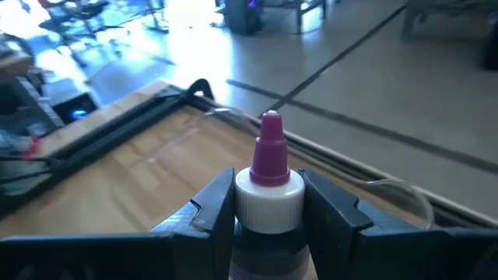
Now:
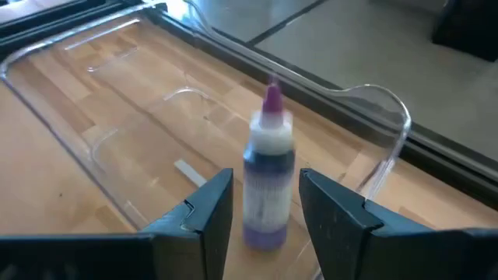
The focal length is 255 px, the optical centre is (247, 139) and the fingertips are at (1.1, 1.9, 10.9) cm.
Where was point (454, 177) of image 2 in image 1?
out of view
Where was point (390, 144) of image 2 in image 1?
[421, 213]
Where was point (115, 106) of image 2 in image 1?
[179, 191]
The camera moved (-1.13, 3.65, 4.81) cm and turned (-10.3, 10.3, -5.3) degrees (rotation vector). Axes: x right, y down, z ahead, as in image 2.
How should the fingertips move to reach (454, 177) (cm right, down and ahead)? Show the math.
Same point in image 1: out of view, so can't triangulate
Estimated depth: about 24.7 cm
Right of the camera: about 20.4 cm
Down from the camera: about 3.7 cm
From the fingertips = (right, down, depth) - fingertips = (20.4, 3.7, 24.7) - (1.1, 1.9, 10.9) = (19.3, 1.8, 13.8) cm
Between the fingers? no
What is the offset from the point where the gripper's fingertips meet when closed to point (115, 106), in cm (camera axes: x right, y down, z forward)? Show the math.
Same point in image 1: (179, 191)
Lens distortion: small
With the camera's turn undone = (179, 191) rotated by (10.3, -10.3, 5.3) degrees = (126, 137)
Shift in y = 137 - 106 = 31 px
Pixels from centre = 137 - 139 = -2 px
Depth = (focal length * move down - pixels from centre * move ahead) / shift = (255 * 3.65 - (-2) * 4.81) / 31 = (930.75 - (-9.62)) / 31 = 940.37 / 31 = 30.3 cm
Right of the camera: about -15.8 cm
Down from the camera: about -4.1 cm
From the fingertips = (right, down, depth) - fingertips = (-15.8, -4.1, 30.3) - (1.1, 1.9, 10.9) = (-16.9, -6.0, 19.4) cm
Between the fingers? no
